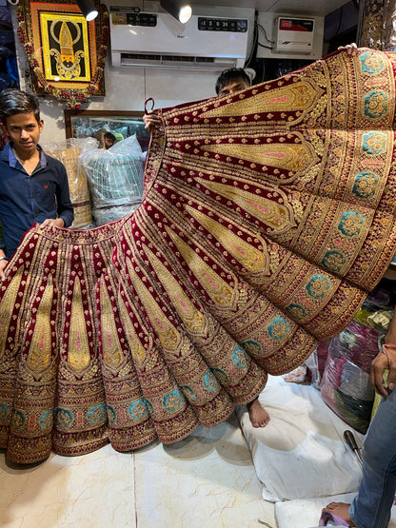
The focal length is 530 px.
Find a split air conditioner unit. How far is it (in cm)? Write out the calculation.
Position in the image: (179, 39)
Edge pixels: (110, 39), (247, 39)
Size in the image = 247 - 110 = 137 px
Real size ~ 83.3 cm
Distance from the camera = focal length * real size / size in the image = 530 * 83.3 / 137 = 322.3 cm
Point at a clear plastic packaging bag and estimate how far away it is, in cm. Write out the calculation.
Position in the image: (350, 375)
Edge pixels: (348, 424), (353, 321)
Size in the image = sqrt((353 - 348)**2 + (424 - 321)**2) = 103 px
Real size ~ 45.3 cm
Distance from the camera = focal length * real size / size in the image = 530 * 45.3 / 103 = 233.1 cm
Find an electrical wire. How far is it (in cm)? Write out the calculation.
Position in the image: (253, 43)
Edge pixels: (247, 67), (256, 14)
Size in the image = sqrt((256 - 247)**2 + (67 - 14)**2) = 54 px
Real size ~ 34.6 cm
Distance from the camera = focal length * real size / size in the image = 530 * 34.6 / 54 = 339.6 cm
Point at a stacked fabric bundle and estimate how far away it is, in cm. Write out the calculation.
Position in the image: (75, 175)
Edge pixels: (68, 139), (86, 226)
Size in the image = sqrt((86 - 68)**2 + (226 - 139)**2) = 89 px
Real size ~ 53.1 cm
Distance from the camera = focal length * real size / size in the image = 530 * 53.1 / 89 = 316.2 cm
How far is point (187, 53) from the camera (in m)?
3.23
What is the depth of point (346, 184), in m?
1.84
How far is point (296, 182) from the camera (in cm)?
189.3
